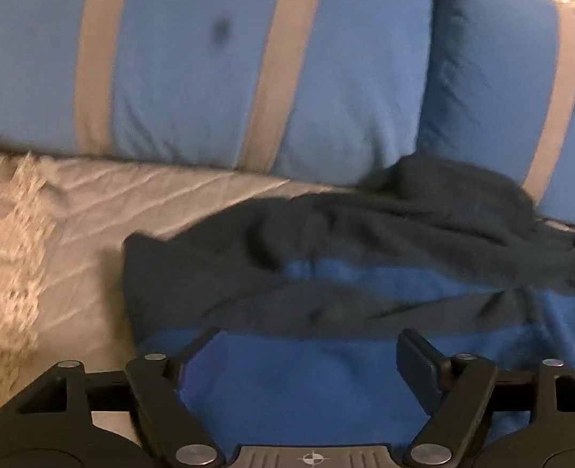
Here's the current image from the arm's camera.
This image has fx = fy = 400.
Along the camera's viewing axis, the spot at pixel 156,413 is 7.2 cm out.
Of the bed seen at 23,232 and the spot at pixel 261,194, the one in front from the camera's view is the bed seen at 23,232.
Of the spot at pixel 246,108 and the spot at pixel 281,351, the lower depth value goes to the spot at pixel 281,351.
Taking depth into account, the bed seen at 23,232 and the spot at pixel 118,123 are 16.0 cm apart.
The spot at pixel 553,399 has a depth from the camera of 6.6 cm.
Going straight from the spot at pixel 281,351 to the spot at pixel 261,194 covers 22.3 cm.
